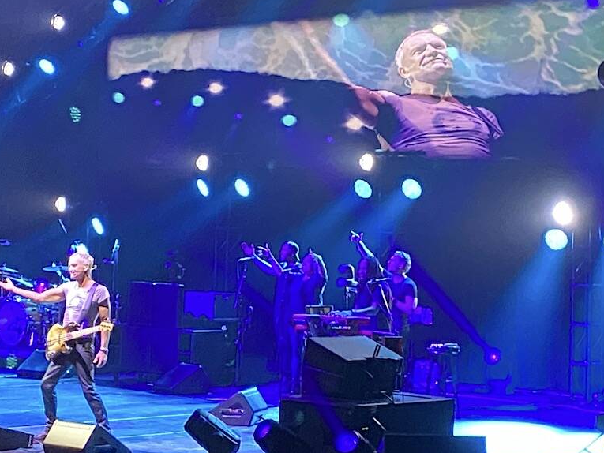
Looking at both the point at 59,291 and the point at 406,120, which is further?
the point at 406,120

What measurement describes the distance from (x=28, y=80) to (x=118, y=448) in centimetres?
1191

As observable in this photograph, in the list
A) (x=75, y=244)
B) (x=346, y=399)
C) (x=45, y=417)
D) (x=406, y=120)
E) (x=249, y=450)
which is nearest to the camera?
(x=346, y=399)

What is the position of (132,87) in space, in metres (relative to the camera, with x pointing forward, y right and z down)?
(18.82, -2.88, -2.35)

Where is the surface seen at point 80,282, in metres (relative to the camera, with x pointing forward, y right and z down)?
(9.84, -1.96, 0.49)

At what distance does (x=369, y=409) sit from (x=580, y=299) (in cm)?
781

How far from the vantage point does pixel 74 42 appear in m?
18.6

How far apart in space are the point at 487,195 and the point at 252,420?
5.69 m

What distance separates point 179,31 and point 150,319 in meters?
4.84

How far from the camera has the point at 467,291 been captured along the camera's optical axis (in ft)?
51.5

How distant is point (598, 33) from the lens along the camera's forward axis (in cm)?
1351

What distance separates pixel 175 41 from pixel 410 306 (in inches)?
277

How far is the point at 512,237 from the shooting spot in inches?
607

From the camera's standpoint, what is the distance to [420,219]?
626 inches

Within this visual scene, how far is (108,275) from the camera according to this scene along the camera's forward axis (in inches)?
747

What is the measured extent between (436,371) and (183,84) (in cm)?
656

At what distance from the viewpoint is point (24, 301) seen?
18174mm

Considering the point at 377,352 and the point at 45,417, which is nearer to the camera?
the point at 377,352

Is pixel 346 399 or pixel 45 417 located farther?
pixel 45 417

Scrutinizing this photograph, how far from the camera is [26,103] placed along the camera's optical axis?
19.5 meters

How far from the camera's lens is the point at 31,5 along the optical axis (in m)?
17.0

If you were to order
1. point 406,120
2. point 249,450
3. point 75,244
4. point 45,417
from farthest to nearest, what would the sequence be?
1. point 75,244
2. point 406,120
3. point 45,417
4. point 249,450

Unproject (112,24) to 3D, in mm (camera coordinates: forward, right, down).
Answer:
(18372, -3136, -3339)
